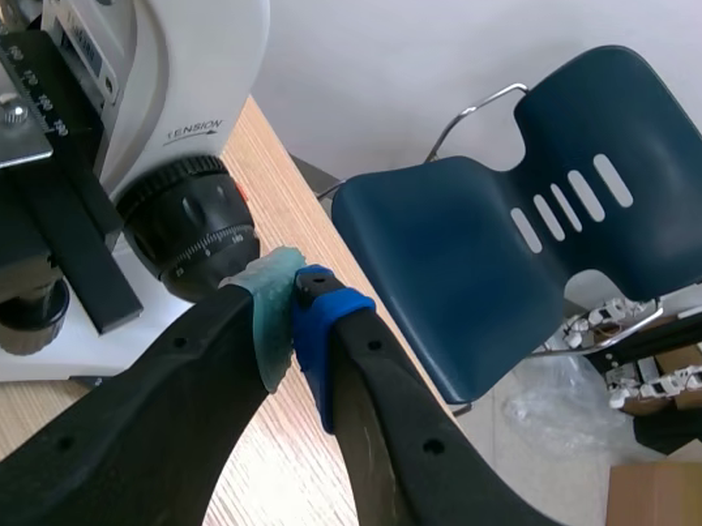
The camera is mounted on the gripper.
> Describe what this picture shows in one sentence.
A black gripper with teal and blue fingertips reaches over a desk beside a white instrument with a black dial, with a dark blue chair and some boxes on the floor beyond.
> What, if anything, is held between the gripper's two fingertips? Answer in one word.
Nothing
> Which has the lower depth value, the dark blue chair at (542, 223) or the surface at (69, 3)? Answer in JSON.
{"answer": "surface at (69, 3)"}
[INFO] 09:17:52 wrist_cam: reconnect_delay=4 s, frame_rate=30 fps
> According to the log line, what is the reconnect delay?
4 s
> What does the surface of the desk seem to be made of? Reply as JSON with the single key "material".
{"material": "wood"}
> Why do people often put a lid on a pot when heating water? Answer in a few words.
To make it boil faster
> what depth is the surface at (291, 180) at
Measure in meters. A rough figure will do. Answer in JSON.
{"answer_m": 0.45}
